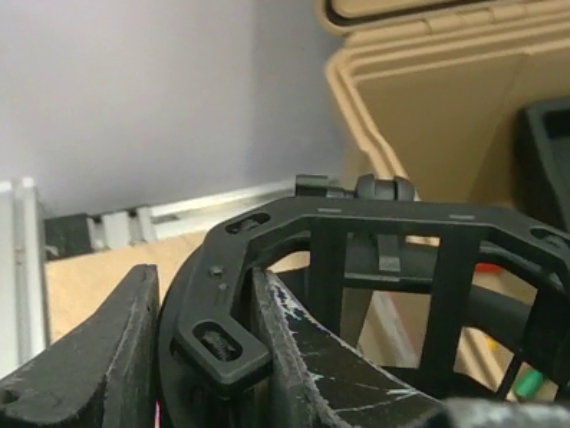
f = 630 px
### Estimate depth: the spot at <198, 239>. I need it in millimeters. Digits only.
483

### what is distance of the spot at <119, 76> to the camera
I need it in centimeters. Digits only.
44.1

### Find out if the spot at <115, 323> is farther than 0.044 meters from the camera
yes

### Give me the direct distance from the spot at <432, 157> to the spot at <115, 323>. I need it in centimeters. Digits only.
34.9

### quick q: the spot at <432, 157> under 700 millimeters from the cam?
yes

